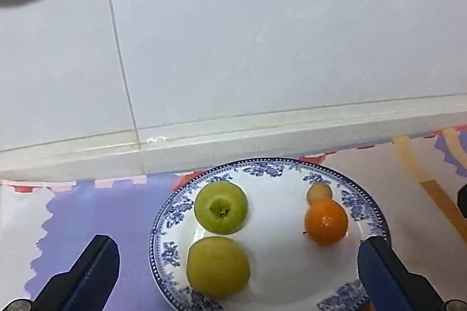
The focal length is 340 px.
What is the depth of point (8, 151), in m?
0.35
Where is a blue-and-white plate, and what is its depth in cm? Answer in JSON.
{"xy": [304, 288], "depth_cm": 25.9}
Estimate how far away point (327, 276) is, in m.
0.27
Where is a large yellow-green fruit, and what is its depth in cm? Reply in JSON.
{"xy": [219, 270], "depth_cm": 23.8}
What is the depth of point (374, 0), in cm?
32.3
